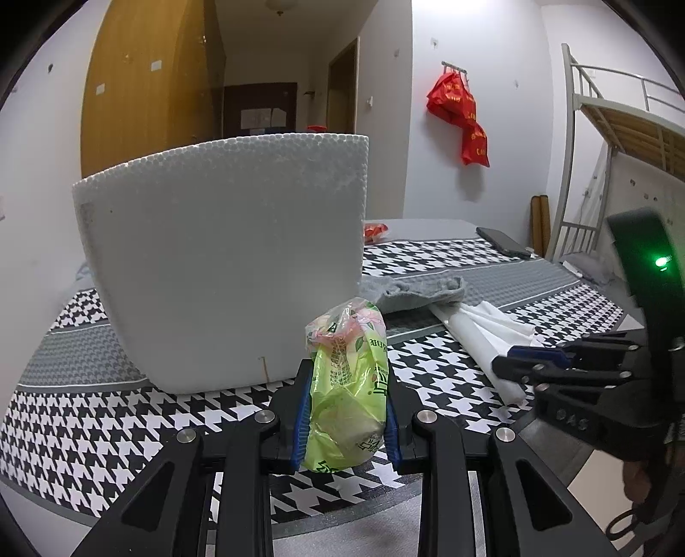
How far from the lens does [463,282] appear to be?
25.5 centimetres

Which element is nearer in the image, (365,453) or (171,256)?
(365,453)

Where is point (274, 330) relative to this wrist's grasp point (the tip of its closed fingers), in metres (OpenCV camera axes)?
(-0.043, -0.015, 0.030)

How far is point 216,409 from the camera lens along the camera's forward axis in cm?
15.8

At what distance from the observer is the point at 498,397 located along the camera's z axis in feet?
0.559

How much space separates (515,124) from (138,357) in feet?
7.532

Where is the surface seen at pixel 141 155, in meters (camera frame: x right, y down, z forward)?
(-1.031, -0.722, 0.887)

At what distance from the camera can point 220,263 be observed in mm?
128

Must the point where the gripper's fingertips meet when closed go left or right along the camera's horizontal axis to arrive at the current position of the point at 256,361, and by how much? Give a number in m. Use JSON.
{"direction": "left", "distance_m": 0.059}

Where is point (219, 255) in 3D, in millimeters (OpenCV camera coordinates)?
(-65, -22, 125)

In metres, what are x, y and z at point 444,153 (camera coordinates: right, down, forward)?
(0.593, -0.863, 1.317)

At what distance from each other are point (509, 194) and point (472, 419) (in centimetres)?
209.2

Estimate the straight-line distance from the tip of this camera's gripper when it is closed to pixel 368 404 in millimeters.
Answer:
43

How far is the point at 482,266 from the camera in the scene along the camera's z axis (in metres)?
0.395

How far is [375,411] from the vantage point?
0.289 feet

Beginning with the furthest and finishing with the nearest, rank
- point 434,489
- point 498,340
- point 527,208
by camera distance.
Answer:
point 527,208
point 498,340
point 434,489

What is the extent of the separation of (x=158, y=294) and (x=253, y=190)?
0.078 metres

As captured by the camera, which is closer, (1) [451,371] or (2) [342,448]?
(2) [342,448]

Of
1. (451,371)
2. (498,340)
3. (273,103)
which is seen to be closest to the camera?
(451,371)

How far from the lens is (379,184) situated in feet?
5.356

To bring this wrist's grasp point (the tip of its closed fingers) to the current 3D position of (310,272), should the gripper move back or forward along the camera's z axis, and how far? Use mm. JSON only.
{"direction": "forward", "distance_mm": 19}

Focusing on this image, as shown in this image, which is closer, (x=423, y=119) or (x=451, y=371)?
(x=451, y=371)

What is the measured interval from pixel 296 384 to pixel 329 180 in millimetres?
99

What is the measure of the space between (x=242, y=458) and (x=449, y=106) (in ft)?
5.239

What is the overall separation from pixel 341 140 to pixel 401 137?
148.1 cm

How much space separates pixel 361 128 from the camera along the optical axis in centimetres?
172.1

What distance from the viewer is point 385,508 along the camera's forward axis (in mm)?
107
